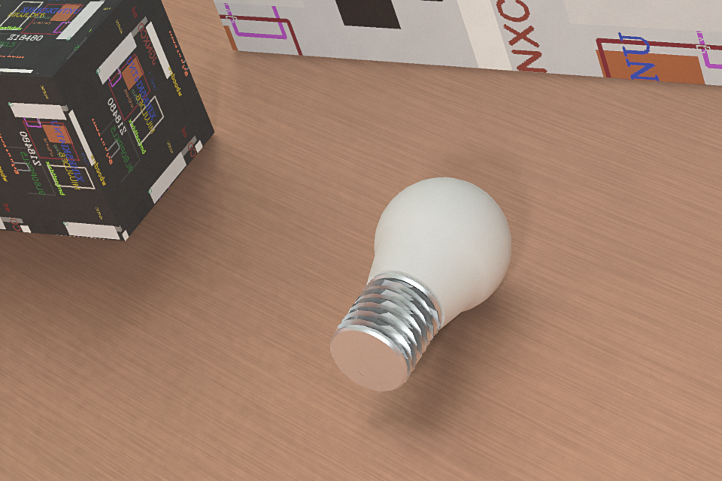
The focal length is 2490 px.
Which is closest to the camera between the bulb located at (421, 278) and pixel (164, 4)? bulb located at (421, 278)
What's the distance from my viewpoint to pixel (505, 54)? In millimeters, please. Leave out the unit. 863
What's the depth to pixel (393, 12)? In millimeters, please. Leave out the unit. 878
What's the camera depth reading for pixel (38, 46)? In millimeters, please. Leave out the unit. 832
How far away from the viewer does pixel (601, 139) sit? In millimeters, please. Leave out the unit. 817
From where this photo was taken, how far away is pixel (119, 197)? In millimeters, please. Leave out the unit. 849
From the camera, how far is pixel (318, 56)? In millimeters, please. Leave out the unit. 914
